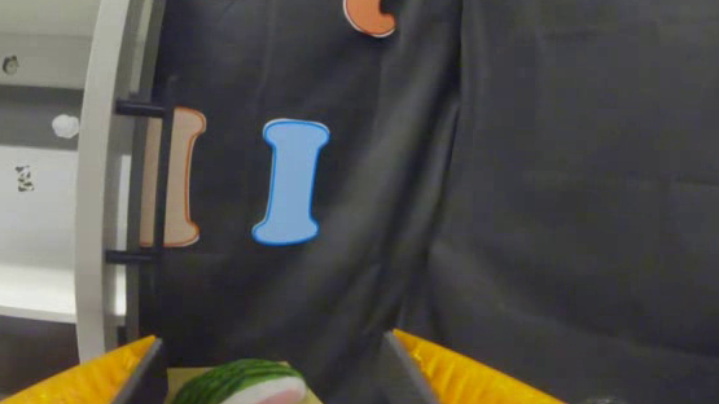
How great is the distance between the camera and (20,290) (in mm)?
442

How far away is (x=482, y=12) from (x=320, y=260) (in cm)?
86.4

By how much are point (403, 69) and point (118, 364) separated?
0.986 meters

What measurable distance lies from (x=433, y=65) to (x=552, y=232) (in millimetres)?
542

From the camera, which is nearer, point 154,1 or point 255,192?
point 154,1

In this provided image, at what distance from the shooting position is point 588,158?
0.797 meters

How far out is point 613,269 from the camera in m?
0.729

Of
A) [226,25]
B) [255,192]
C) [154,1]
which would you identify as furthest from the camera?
[255,192]

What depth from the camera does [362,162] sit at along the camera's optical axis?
96.9 centimetres

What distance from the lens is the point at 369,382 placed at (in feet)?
3.684

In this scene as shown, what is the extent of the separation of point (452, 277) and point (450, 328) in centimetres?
14.7

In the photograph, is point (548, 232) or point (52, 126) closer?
point (52, 126)

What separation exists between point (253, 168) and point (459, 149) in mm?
528

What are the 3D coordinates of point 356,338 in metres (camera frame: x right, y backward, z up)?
(0.007, -1.059, -0.412)

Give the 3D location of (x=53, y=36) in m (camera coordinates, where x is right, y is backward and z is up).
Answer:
(-0.497, -0.501, 0.313)

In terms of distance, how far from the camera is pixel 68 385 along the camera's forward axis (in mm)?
92

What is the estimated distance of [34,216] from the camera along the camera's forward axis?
55.5 centimetres

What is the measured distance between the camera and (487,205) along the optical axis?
3.188ft

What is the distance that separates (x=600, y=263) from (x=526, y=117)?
411 millimetres

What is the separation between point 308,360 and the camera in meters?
1.015

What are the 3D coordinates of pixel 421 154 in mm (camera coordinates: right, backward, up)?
(158, -1026, 130)

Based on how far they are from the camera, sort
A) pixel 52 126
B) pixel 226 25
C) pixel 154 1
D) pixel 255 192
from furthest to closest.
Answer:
pixel 255 192
pixel 226 25
pixel 52 126
pixel 154 1

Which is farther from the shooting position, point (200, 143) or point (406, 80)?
point (406, 80)
